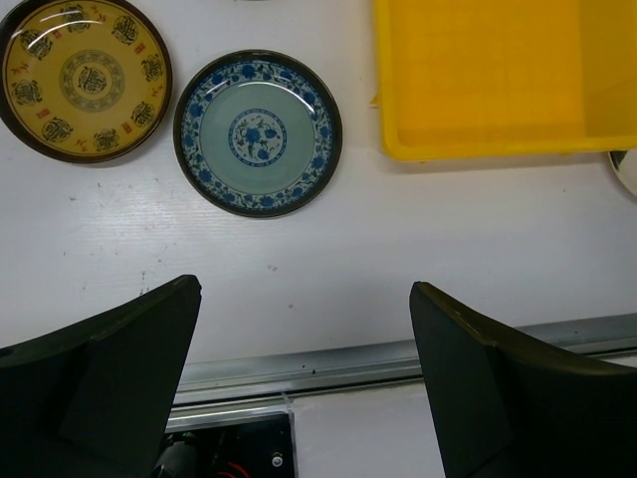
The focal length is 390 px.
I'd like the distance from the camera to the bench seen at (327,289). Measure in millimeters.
378 millimeters
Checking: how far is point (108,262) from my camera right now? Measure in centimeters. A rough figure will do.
36 centimeters
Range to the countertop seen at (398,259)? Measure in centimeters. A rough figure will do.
39 centimeters
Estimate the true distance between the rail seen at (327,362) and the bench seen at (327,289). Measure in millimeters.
73 millimeters
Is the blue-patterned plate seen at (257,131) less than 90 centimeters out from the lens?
yes
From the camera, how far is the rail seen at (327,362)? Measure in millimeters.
384 millimeters
